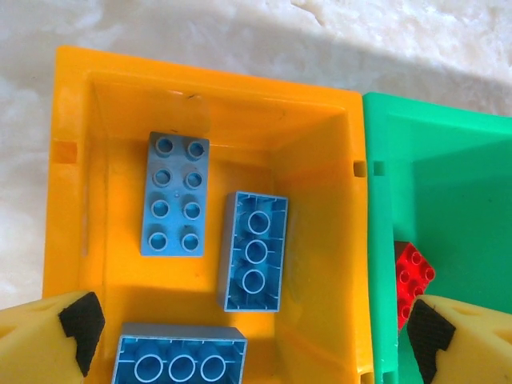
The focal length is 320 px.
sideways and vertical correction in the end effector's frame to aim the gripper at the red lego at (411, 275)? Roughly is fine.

11 cm to the right; 7 cm down.

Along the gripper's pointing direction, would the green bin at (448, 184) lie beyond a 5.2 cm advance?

Yep.

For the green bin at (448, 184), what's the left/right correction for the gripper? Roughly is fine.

14 cm to the right.

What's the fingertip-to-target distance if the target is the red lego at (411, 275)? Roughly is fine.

16 cm.

